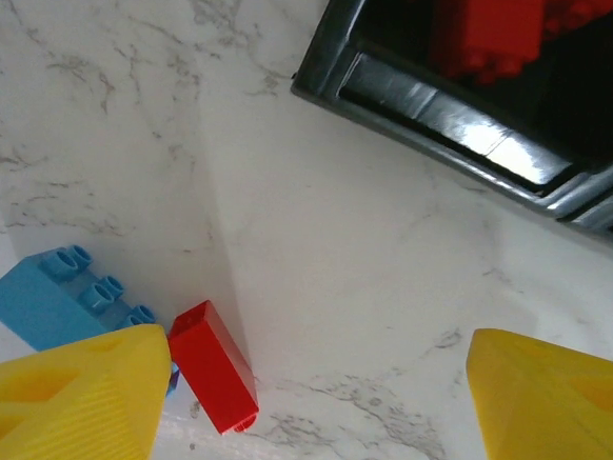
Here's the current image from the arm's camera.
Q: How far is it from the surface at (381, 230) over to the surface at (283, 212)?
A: 4.4 cm.
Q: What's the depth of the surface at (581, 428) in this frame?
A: 5.6 cm.
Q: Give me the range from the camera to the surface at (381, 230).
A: 18.2 cm.
